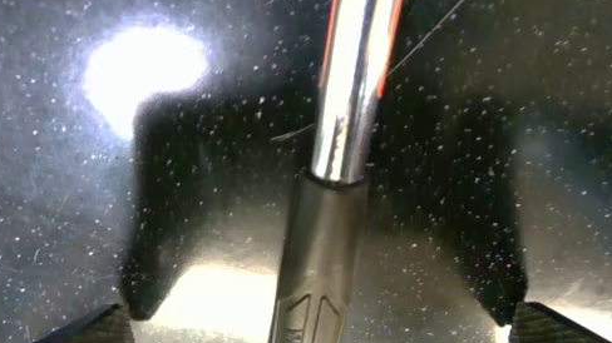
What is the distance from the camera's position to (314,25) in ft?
0.237

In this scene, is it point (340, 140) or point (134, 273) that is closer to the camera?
point (340, 140)

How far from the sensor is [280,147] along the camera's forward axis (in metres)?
0.082

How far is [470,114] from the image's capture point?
0.254ft

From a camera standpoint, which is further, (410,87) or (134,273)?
(134,273)

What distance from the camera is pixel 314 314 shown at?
0.274 feet

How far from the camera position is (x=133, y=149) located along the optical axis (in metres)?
0.084

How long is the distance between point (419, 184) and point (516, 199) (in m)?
0.021

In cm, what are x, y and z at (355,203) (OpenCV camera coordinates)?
(0.9, 0.6, 7.7)

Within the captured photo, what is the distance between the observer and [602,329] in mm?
99

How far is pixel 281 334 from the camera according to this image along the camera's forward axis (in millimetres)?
88

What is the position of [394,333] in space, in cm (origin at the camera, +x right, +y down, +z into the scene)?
(2.2, 4.1, 10.2)

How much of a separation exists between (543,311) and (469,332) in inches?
0.83

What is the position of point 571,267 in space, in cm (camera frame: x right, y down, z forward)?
(6.1, 2.2, 9.1)

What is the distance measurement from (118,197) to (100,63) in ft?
0.092

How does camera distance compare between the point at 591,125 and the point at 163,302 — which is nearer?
the point at 591,125

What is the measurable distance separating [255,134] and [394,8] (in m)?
0.034

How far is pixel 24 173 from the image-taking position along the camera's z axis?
0.286 feet

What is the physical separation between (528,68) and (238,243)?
0.068m

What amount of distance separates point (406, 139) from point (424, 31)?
20 millimetres

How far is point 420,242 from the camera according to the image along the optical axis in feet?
0.296
